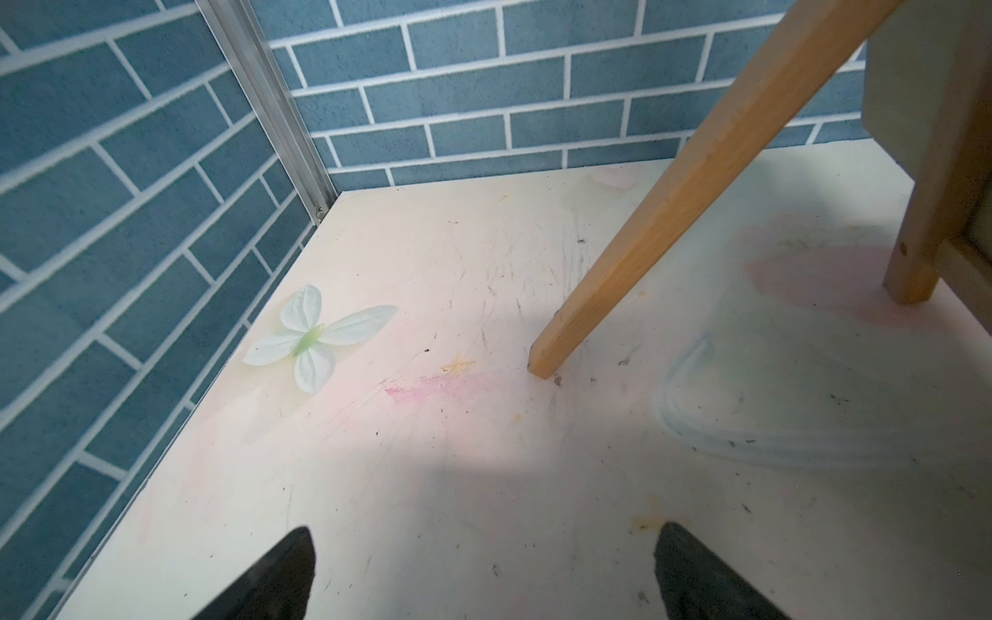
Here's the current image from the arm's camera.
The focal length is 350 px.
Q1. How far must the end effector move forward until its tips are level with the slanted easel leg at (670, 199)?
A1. ~6 cm

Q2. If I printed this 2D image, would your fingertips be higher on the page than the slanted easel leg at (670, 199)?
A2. No

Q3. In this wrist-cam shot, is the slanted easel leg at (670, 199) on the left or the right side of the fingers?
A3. Right

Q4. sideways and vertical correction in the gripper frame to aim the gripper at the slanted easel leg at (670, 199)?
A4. 6 cm right and 7 cm up

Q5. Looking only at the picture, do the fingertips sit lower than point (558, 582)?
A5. No

